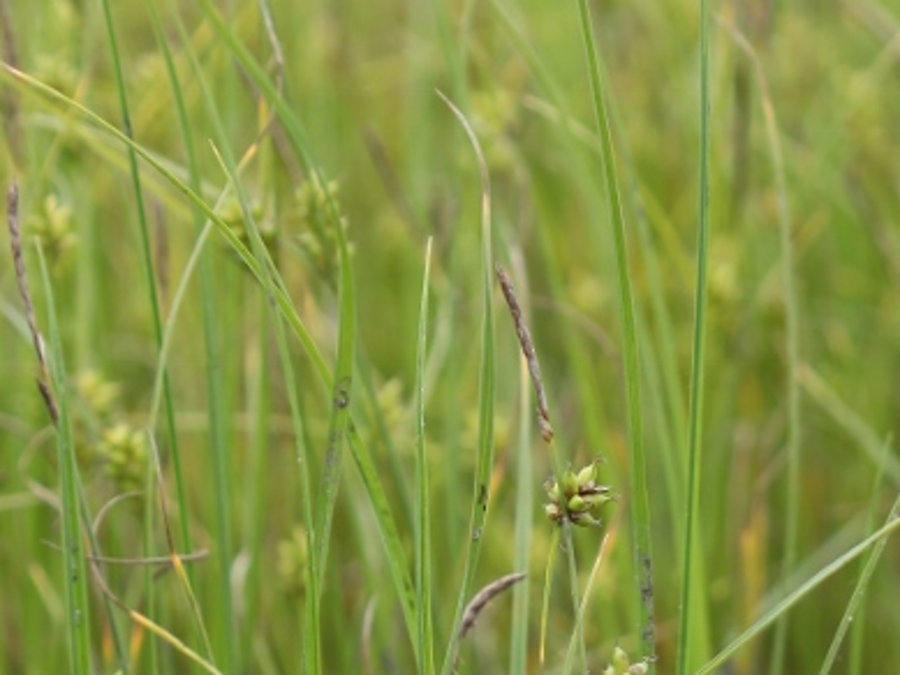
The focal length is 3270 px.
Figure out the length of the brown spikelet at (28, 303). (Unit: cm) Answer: About 2.6cm, I think.
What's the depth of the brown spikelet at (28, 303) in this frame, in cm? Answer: 33.6cm, roughly.
